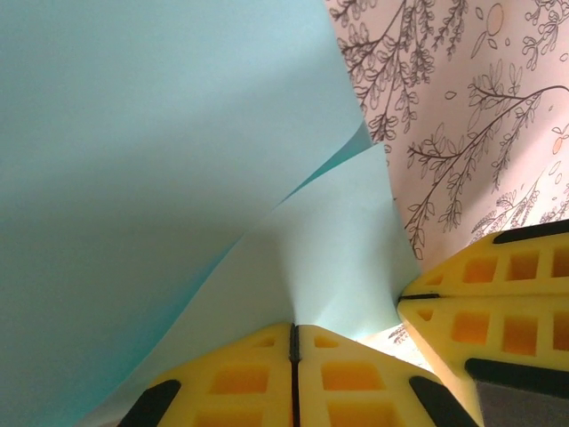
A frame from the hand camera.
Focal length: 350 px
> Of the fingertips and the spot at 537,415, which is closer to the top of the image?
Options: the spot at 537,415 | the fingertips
the fingertips
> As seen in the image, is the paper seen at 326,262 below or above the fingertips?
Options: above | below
above
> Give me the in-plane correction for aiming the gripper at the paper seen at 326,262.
0.9 centimeters right, 1.9 centimeters up
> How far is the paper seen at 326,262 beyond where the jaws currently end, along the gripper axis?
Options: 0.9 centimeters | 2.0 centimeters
0.9 centimeters
